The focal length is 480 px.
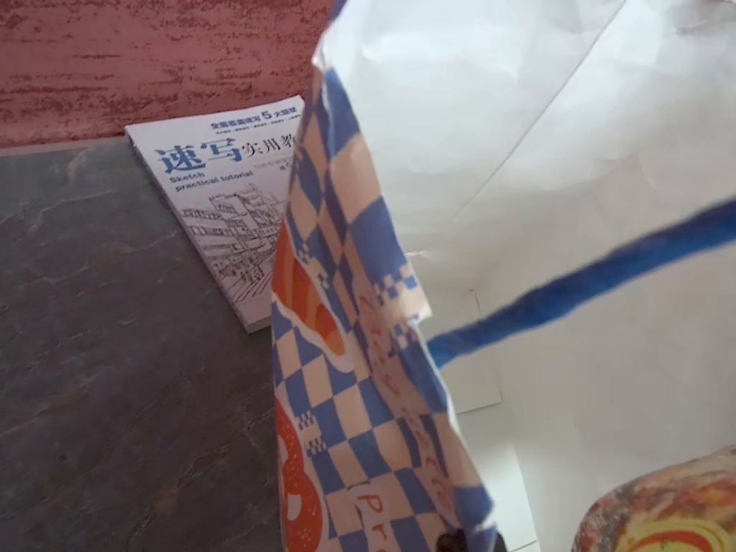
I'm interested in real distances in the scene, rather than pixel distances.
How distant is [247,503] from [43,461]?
0.12 metres

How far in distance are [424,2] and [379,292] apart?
0.251 ft

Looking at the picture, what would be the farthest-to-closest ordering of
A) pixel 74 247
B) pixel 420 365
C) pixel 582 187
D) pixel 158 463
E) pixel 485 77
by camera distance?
pixel 74 247 > pixel 158 463 > pixel 582 187 > pixel 485 77 > pixel 420 365

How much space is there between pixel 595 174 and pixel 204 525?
0.31 meters

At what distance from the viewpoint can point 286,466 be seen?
0.14 m

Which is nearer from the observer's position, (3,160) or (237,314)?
(237,314)

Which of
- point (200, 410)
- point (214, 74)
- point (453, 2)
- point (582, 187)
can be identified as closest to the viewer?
point (453, 2)

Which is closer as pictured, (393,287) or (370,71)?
(393,287)

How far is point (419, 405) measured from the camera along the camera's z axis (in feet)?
0.27

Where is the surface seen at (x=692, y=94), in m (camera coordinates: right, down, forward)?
(0.115, -0.061, 0.153)

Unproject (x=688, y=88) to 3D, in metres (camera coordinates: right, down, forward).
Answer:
(0.113, -0.063, 0.151)

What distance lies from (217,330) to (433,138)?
31.6cm

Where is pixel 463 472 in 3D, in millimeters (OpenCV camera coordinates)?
(16, 30, 76)

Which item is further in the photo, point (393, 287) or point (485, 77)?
point (485, 77)

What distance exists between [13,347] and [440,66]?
0.38 metres

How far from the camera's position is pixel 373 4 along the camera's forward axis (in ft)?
0.38

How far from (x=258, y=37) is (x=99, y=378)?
1.241ft

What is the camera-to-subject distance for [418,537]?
105mm

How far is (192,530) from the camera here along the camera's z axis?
33.7cm

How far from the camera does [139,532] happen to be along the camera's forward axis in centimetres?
33.3

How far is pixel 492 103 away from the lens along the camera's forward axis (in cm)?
15.4

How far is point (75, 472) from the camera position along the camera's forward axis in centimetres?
35.1

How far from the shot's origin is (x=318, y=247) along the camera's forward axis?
108 mm
